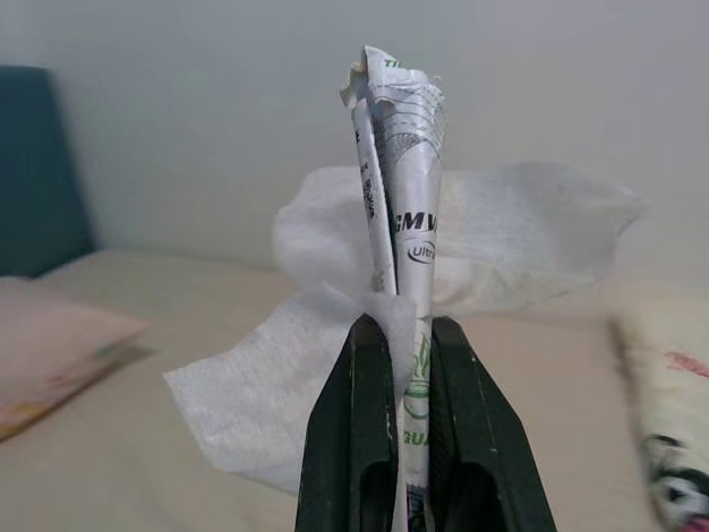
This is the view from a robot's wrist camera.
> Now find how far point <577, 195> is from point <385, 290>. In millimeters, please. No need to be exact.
69 millimeters
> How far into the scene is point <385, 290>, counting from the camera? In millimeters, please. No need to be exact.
91 millimeters
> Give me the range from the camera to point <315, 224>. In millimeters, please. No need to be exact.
142 millimeters
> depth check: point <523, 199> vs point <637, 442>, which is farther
point <637, 442>
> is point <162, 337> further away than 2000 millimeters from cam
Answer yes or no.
no
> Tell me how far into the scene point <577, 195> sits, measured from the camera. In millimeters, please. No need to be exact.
125 millimeters
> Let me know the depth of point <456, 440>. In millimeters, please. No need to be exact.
68 millimeters
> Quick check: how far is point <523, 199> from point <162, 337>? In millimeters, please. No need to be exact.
827 millimeters
